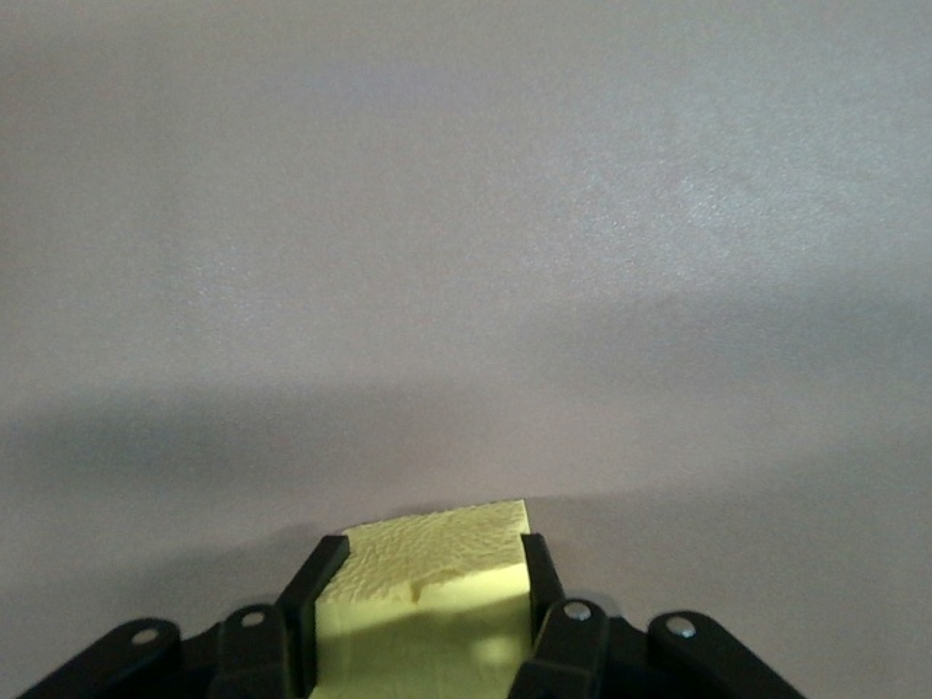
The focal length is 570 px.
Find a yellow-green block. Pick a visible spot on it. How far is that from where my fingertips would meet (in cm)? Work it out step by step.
Where the fingertips would meet: at (432, 557), depth: about 16.4 cm
Yellow-green block: at (425, 610), depth: about 12.5 cm
Forward = object depth - fingertip depth = 12.5 - 16.4 = -3.9 cm
Right of the fingertips: about 0.1 cm
Down from the fingertips: about -0.2 cm
Distance = sqrt(forward^2 + right^2 + down^2) = sqrt((-3.9)^2 + 0.1^2 + (-0.2)^2) = 3.9 cm
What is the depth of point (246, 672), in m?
0.090
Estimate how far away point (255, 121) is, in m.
0.175
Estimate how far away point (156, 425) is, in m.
0.181
